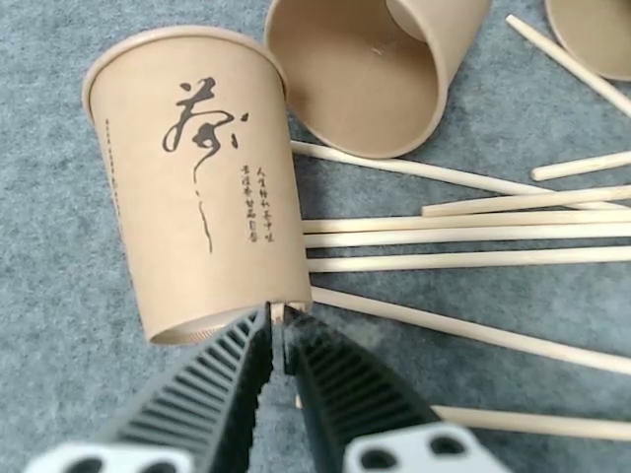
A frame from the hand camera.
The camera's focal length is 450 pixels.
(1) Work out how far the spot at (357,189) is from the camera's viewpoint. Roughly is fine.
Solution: 15 cm
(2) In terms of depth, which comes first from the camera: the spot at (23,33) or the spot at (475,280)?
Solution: The spot at (475,280)
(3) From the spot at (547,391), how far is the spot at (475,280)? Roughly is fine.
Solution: 4 cm
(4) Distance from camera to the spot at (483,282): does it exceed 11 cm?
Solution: Yes
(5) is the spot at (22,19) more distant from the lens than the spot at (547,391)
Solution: Yes
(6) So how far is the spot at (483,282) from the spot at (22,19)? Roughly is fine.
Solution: 19 cm
